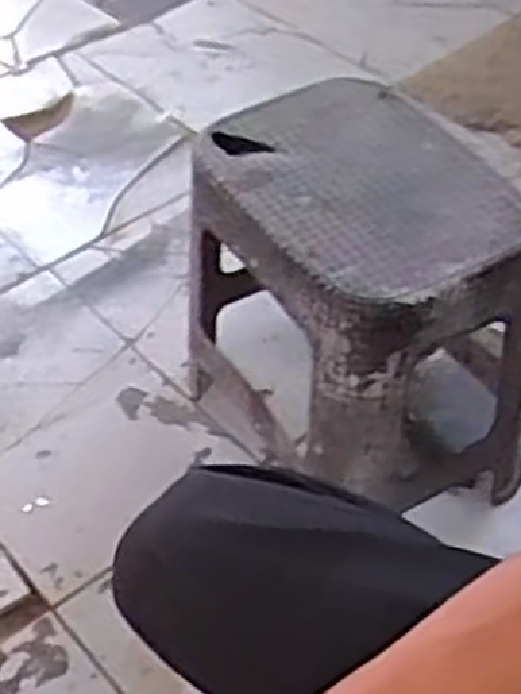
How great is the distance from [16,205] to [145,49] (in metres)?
0.390

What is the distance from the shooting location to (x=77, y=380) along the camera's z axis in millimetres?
1129

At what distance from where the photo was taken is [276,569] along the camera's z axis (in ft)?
1.951

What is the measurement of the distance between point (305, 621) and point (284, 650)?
0.078 ft

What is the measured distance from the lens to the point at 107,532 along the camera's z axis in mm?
986

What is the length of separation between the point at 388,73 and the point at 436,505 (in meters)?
0.791

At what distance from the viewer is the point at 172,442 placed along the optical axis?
3.492ft

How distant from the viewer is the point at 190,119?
1458 mm

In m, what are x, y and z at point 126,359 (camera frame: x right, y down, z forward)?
(-0.145, 0.015, 1.148)

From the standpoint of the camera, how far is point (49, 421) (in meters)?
1.086

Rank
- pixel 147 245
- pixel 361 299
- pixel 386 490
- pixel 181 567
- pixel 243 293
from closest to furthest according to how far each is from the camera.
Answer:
pixel 181 567 → pixel 361 299 → pixel 386 490 → pixel 243 293 → pixel 147 245

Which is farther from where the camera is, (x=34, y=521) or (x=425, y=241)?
(x=34, y=521)

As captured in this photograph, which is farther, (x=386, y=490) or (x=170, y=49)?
(x=170, y=49)

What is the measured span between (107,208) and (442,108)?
47.2 cm

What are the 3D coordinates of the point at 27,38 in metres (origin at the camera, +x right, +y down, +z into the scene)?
(-0.345, -0.451, 1.619)

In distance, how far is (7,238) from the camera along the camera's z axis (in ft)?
4.242

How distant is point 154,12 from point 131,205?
49.4cm

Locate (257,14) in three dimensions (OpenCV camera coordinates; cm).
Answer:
(-0.7, -48.3, 162.9)

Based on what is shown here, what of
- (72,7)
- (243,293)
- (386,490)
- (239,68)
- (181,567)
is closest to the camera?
(181,567)

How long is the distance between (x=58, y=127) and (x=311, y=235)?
0.741 metres

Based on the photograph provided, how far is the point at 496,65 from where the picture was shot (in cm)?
154.1

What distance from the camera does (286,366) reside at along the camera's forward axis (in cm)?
108.0
